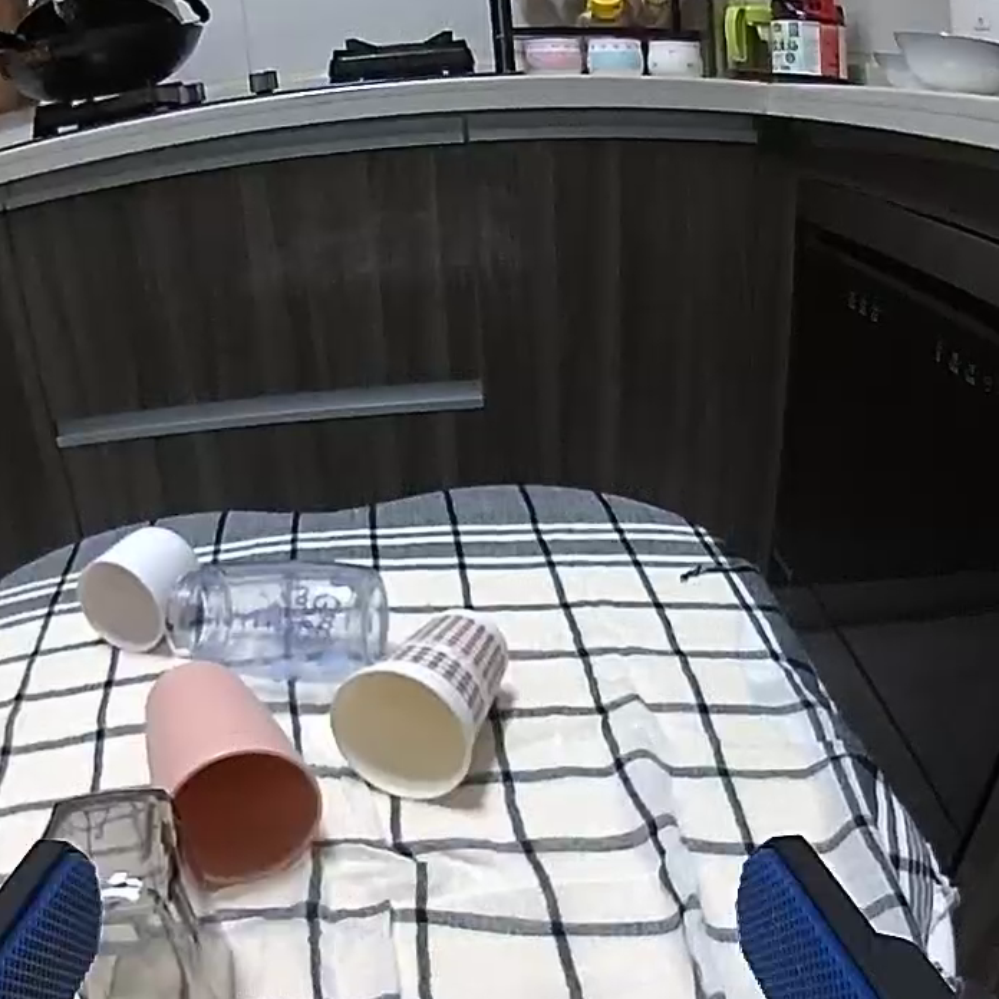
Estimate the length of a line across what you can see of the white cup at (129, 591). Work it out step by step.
Real size ≈ 8.5 cm
Edge pixels: (107, 641), (158, 527)
Size in the image = √((158 - 107)² + (641 - 527)²) = 125 px
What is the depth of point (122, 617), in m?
0.56
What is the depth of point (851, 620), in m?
0.96
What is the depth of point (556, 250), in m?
1.03
